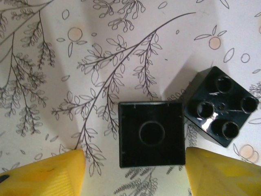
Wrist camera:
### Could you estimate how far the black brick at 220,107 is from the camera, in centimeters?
about 8.2 centimeters

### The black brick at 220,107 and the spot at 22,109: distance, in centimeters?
about 11.3 centimeters

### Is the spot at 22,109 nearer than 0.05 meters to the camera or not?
no

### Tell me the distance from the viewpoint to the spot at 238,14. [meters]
about 0.104 meters

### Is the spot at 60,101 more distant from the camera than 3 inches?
yes

